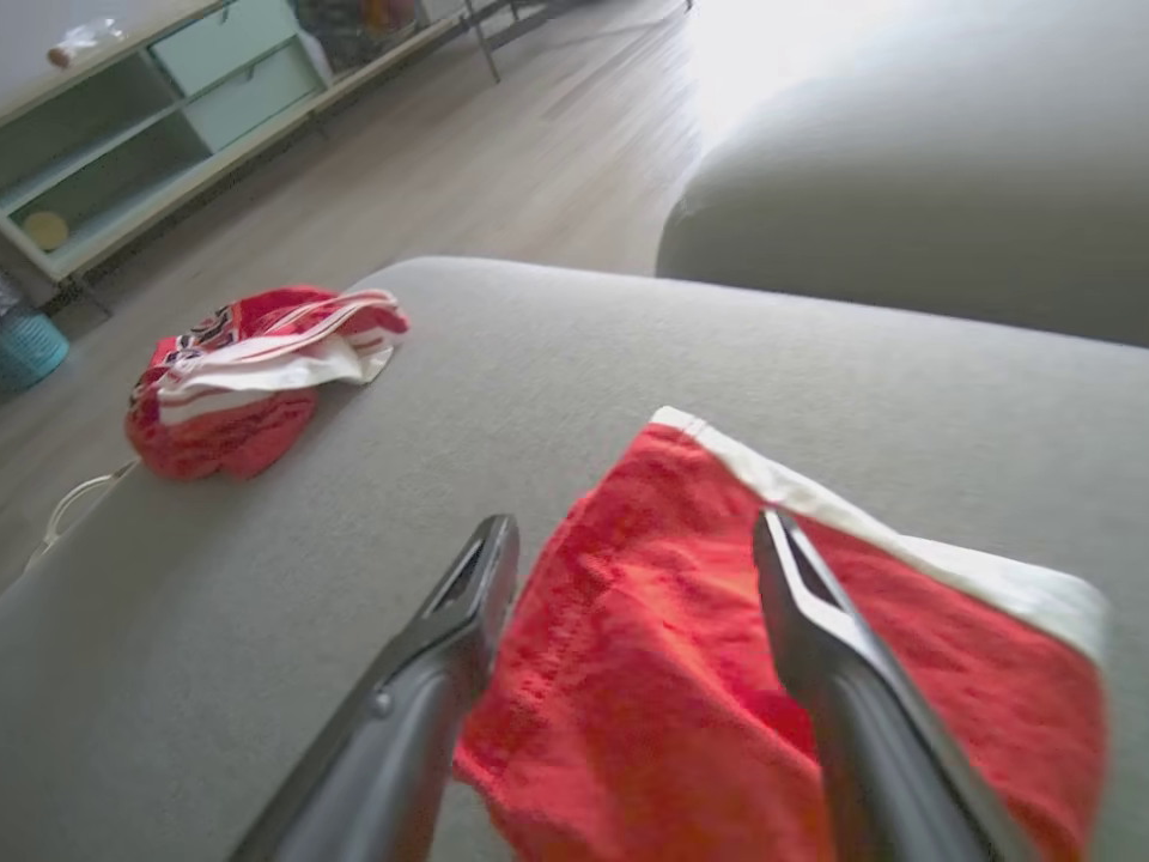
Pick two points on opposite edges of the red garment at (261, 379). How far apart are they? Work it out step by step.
True size ≈ 18.4 cm
Edge pixels: (133, 446), (397, 309)
Size in the image = sqrt((397 - 133)^2 + (446 - 309)^2) = 297 px
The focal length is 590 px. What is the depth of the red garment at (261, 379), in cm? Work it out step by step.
Depth = focal length * true size / size in the image = 590 * 18.4 / 297 = 36.6 cm
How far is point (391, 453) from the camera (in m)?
0.33
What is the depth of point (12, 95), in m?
1.42
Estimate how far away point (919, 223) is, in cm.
40.5
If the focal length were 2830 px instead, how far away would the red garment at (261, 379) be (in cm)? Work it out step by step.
Depth = focal length * true size / size in the image = 2830 * 18.4 / 297 = 175.3 cm
